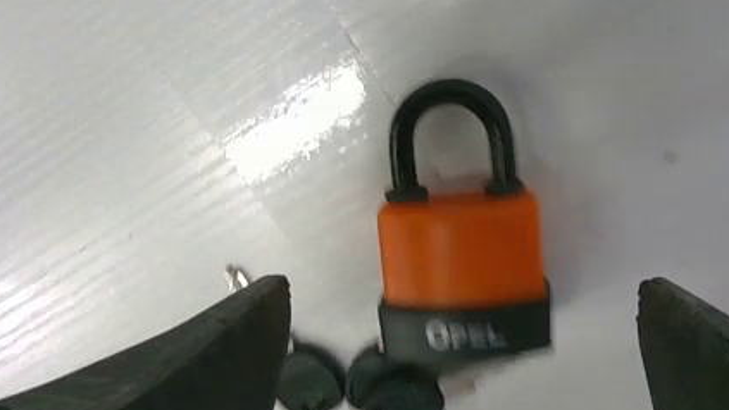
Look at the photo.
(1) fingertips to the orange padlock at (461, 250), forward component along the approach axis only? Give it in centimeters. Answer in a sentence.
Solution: The axial distance from the jaws to the orange padlock at (461, 250) is 1.8cm.
